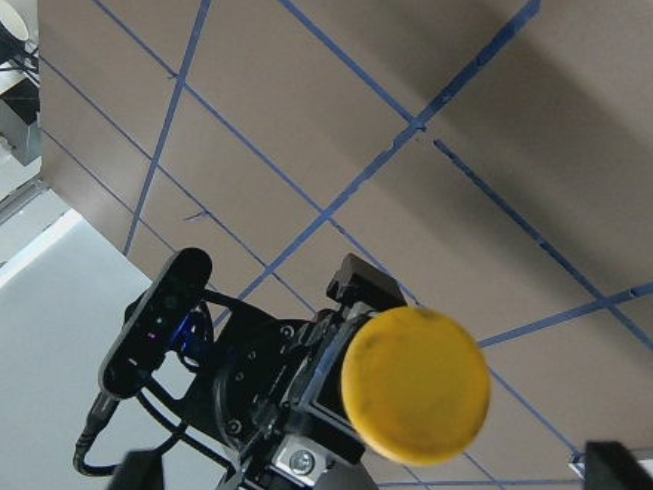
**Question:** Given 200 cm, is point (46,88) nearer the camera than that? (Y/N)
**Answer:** Y

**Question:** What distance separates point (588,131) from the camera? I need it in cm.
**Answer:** The camera is 51.8 cm from point (588,131).

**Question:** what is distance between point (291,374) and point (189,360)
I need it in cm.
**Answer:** I'd say 8.1 cm.

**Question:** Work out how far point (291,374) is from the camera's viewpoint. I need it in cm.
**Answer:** It's 30.9 cm away.

